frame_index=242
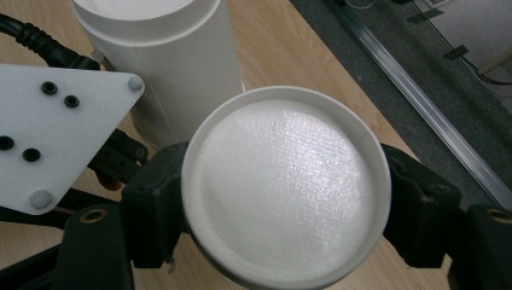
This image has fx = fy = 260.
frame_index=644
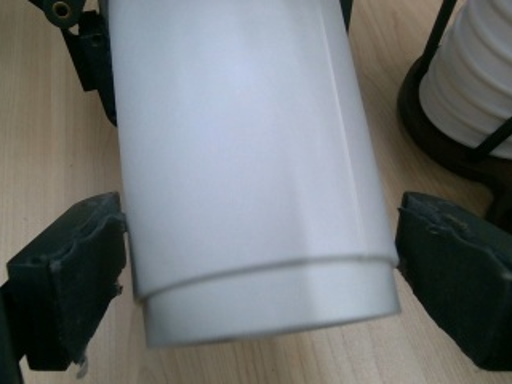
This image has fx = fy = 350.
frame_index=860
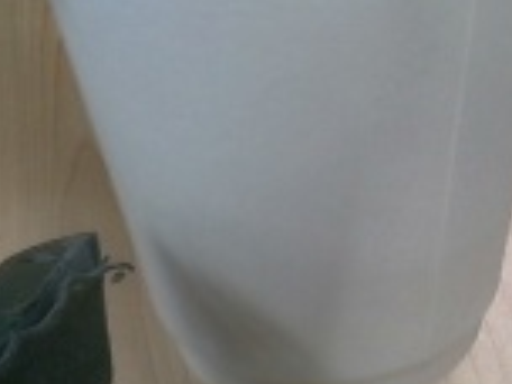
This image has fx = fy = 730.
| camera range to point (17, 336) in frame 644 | 6.3 cm |
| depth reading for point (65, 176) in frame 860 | 25.8 cm |
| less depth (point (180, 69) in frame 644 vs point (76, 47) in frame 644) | point (180, 69) in frame 644 |
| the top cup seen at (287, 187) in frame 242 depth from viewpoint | 8.1 cm |
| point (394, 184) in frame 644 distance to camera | 21.2 cm |
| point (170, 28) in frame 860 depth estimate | 9.2 cm |
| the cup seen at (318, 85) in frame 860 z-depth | 9.2 cm |
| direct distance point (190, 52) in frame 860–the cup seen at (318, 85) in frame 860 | 1.6 cm |
